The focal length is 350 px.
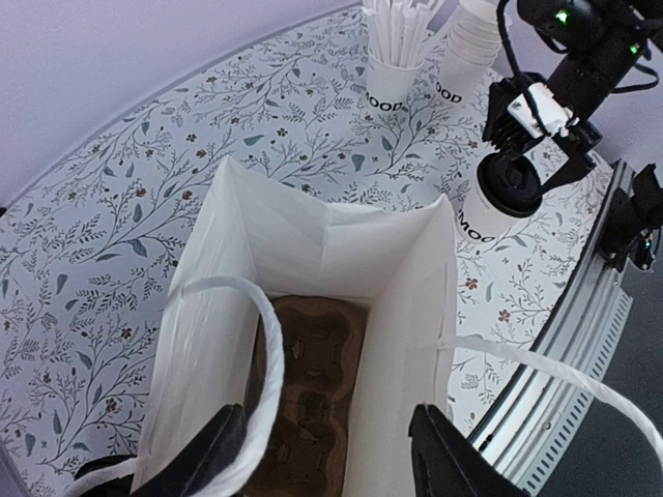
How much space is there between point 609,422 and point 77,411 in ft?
2.344

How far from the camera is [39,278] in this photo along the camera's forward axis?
385 millimetres

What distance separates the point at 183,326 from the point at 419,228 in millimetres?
131

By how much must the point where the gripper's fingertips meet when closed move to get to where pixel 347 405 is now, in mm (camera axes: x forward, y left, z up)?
(227, -18, -106)

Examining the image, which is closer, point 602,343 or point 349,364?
point 349,364

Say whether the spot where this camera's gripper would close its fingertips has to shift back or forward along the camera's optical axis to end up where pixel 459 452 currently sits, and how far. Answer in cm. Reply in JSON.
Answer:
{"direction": "back", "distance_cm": 2.8}

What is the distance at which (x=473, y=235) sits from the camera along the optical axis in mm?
457

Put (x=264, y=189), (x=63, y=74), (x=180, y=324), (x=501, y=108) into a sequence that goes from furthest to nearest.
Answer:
(x=63, y=74) → (x=501, y=108) → (x=264, y=189) → (x=180, y=324)

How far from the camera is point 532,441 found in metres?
0.345

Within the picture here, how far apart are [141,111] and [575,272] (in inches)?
29.98

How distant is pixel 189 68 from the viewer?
57.3 centimetres

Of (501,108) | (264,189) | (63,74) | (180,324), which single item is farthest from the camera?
(63,74)

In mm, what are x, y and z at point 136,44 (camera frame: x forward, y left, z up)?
(456, 315, 327)

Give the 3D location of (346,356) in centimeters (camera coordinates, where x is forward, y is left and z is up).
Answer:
(34.0, -1.8, -11.3)

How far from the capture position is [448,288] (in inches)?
5.72

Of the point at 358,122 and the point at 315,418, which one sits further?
the point at 358,122

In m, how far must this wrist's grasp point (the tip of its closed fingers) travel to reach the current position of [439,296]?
0.081

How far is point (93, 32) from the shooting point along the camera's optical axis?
0.383 m

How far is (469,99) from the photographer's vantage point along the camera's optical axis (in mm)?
597

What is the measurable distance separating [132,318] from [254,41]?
22.21 inches

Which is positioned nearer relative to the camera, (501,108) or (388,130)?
(501,108)

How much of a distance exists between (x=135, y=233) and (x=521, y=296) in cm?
53.2

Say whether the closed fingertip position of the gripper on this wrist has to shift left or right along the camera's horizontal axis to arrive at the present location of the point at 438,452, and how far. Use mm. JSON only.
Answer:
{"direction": "right", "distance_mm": 27}

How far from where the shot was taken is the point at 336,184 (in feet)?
1.585

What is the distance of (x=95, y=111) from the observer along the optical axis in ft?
1.594

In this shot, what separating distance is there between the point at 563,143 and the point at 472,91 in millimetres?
327

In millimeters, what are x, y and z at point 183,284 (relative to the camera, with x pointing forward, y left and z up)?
(140, 61, -17)
